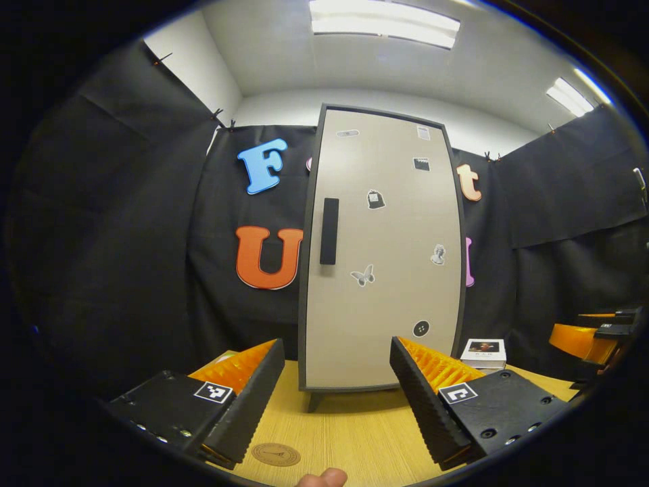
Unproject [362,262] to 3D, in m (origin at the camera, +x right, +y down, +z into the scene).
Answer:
(0.081, 0.045, 0.455)

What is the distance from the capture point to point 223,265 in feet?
2.962

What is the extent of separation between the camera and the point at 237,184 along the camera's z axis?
3.239 ft

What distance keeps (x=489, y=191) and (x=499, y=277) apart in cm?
56.3

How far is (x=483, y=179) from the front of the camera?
3.177 ft

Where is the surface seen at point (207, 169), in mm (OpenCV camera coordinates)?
(-612, -429, 941)

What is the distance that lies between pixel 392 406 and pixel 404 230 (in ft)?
1.937

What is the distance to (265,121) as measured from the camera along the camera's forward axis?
1.464 meters

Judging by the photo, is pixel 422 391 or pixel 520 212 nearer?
pixel 422 391

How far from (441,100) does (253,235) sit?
2.068 m

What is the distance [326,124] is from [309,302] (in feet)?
1.667

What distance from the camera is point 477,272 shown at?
88.7 centimetres

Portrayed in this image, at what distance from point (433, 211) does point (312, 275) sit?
33.7cm

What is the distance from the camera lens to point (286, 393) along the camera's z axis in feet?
1.765

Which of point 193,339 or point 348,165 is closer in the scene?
point 348,165

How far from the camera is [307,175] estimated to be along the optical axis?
39.80 inches

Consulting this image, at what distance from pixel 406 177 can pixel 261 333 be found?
88.7cm

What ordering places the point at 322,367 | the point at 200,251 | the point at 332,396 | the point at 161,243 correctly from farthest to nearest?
the point at 200,251 → the point at 161,243 → the point at 332,396 → the point at 322,367

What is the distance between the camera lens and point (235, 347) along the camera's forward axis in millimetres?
871

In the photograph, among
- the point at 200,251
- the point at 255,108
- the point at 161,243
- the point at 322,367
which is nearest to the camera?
the point at 322,367

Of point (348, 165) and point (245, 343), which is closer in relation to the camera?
point (348, 165)

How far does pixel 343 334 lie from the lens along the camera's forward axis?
0.430m

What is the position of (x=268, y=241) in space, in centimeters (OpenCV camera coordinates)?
(-24.8, -1.2, 93.9)
